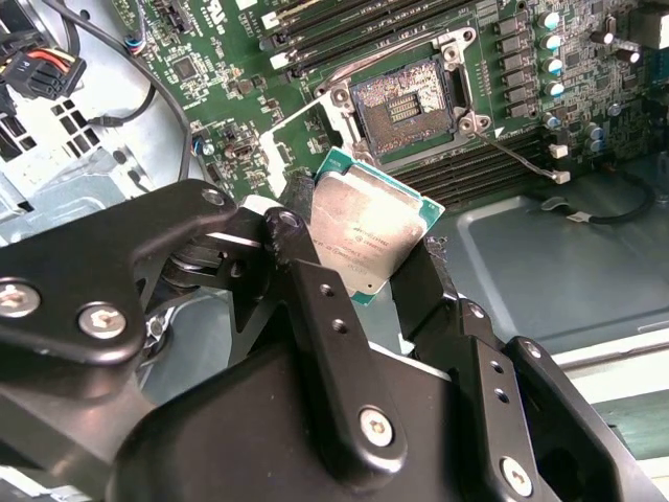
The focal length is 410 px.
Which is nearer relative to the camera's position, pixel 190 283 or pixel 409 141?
pixel 190 283

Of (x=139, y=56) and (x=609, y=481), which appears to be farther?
(x=139, y=56)

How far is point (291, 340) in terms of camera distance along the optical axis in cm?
8.2

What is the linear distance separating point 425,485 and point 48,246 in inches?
2.95

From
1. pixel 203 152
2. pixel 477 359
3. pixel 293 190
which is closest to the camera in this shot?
pixel 477 359

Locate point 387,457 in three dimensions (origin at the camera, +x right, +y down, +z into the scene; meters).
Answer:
(0.008, 0.031, 0.060)

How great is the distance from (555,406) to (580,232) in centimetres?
20.0

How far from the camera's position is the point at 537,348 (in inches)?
4.40

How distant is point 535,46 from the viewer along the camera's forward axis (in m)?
0.248

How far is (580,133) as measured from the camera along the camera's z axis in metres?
0.277

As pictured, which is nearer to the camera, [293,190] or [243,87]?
[293,190]

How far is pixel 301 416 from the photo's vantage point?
0.220 ft

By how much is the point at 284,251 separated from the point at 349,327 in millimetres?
30

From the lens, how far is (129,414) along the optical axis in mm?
61

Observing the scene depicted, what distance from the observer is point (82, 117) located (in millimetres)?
279

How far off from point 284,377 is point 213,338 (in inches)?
9.88

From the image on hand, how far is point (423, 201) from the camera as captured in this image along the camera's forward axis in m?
0.144

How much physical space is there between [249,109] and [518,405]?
24.3cm

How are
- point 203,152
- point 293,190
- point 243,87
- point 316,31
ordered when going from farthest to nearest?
point 203,152 → point 243,87 → point 316,31 → point 293,190

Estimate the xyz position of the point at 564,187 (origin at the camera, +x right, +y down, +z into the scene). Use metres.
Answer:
(0.166, -0.044, 0.294)

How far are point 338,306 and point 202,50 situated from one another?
22.8cm

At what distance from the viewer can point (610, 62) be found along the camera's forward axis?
25.3cm

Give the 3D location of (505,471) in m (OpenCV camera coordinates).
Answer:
(0.029, 0.037, 0.068)
